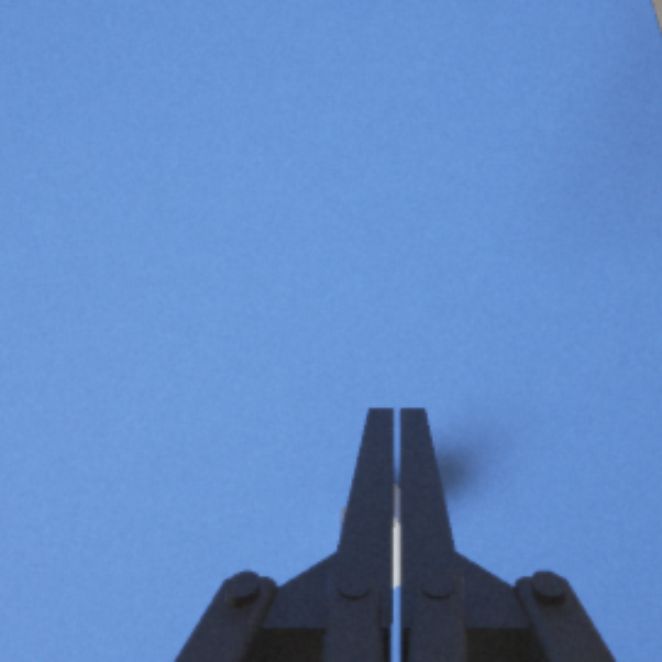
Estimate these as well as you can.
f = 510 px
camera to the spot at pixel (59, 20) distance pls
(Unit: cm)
~17 centimetres.
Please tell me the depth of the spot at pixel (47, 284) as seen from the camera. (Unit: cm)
~21 centimetres.
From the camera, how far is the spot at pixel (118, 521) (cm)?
~23 centimetres.
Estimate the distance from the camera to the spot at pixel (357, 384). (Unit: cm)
~21 centimetres.
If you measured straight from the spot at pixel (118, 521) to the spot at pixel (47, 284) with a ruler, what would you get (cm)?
~9 centimetres.
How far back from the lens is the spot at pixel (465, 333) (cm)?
~20 centimetres.
